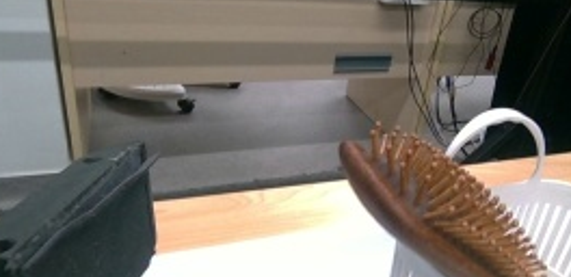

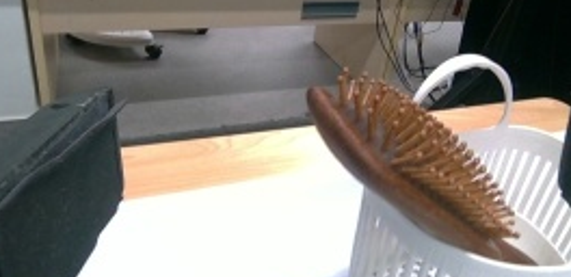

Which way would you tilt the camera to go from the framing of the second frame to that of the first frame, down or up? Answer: up
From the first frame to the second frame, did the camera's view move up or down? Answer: down
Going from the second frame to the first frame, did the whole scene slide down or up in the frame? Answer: down
